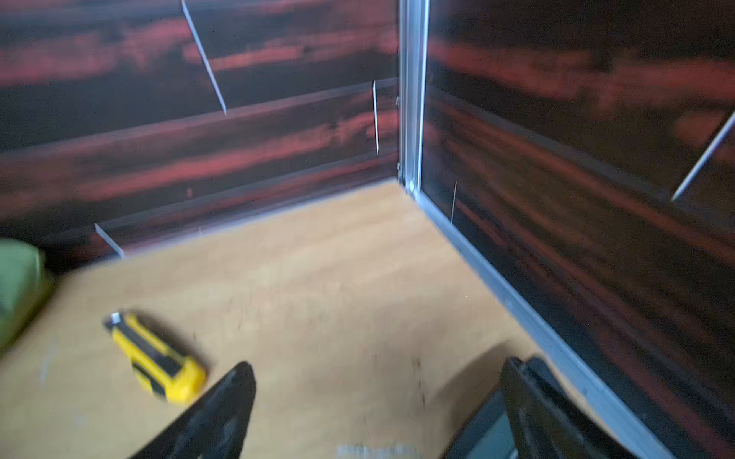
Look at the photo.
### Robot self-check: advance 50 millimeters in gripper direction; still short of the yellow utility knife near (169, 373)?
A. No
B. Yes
B.

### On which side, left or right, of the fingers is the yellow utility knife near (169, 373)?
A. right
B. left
B.

